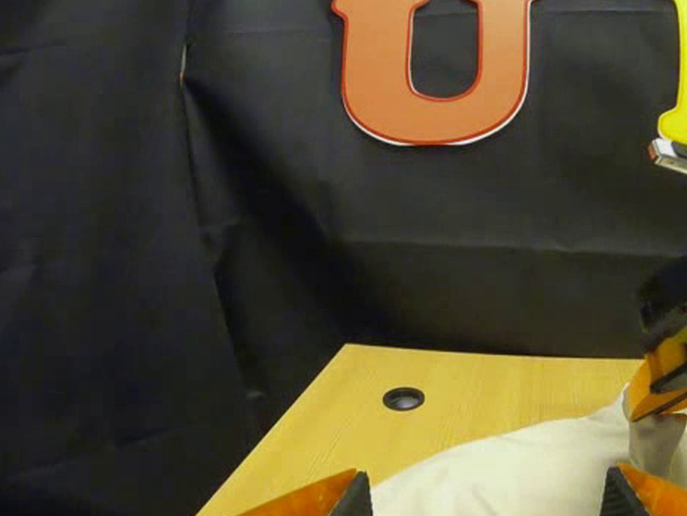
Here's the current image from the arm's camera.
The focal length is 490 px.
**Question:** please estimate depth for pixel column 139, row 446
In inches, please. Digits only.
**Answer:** 29.2

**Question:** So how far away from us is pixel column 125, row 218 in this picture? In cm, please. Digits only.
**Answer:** 69.1

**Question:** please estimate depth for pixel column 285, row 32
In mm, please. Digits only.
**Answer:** 653

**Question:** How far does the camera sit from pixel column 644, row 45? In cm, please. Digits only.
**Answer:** 44.9

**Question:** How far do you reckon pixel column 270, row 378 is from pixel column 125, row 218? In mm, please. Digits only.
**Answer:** 406

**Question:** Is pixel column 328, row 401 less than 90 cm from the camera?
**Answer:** yes

